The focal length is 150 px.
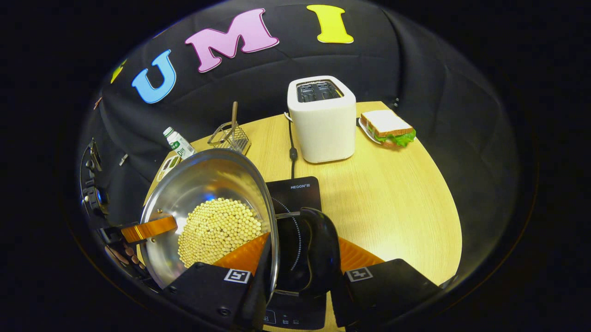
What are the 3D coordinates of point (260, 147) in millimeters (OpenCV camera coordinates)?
(-112, -81, 449)

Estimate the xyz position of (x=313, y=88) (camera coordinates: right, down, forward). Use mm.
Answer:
(42, -223, 307)

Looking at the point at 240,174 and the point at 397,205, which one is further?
the point at 397,205

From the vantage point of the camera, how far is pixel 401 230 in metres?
0.188

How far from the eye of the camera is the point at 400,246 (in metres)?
0.170

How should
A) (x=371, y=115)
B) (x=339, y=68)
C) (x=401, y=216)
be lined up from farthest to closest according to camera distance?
1. (x=339, y=68)
2. (x=371, y=115)
3. (x=401, y=216)

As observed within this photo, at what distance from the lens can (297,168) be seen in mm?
348

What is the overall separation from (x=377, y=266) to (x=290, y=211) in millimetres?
181

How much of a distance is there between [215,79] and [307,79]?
0.444m

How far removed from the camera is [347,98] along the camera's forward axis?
0.671ft

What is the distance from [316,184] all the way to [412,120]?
747 mm

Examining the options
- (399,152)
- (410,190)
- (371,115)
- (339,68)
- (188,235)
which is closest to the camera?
(188,235)

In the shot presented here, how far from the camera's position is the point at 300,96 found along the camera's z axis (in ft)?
0.890

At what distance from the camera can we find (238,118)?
0.672m

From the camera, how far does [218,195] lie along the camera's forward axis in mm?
214

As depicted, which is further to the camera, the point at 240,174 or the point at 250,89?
the point at 250,89

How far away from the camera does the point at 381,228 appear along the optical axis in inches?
8.08

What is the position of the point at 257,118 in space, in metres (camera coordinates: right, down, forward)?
(-0.198, -0.294, 0.689)

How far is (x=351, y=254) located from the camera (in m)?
0.083

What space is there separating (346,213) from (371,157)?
15.7cm

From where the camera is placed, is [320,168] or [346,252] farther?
[320,168]

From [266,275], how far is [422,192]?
30.5 cm

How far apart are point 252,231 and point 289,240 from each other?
0.202ft
